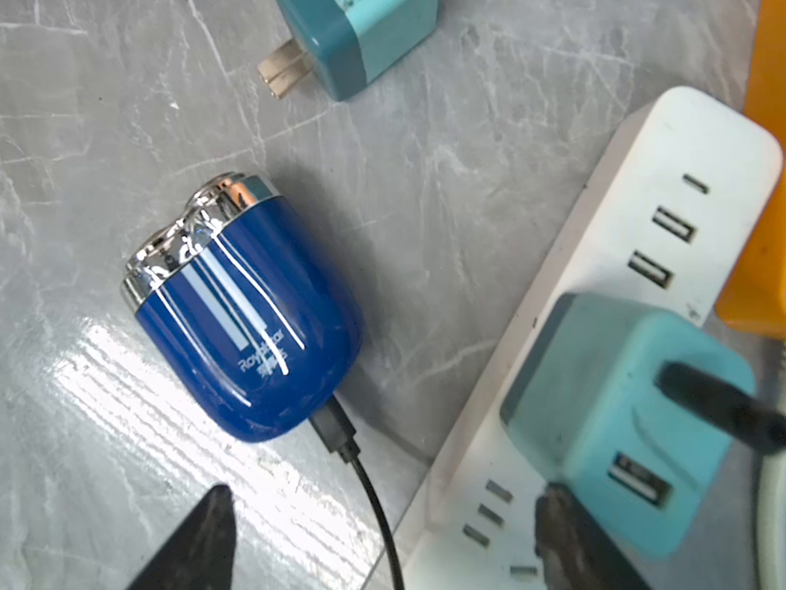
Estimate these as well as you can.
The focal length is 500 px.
**Seen from the camera, which is farther off, the blue electric shaver seen at 241,307 or the teal adapter seen at 618,416? Tell me briefly.**
The blue electric shaver is further.

**What does the blue electric shaver seen at 241,307 measure across? Round it. Tell me briefly.**
Best guess: 5 cm.

**Distance from the blue electric shaver seen at 241,307 to the teal adapter seen at 618,416? Round it. Tell me briefly.**
Close to 10 cm.

**In this picture, how far from the camera is the white power strip seen at 673,190? Round it. Tell me briefly.**
It's about 15 cm away.

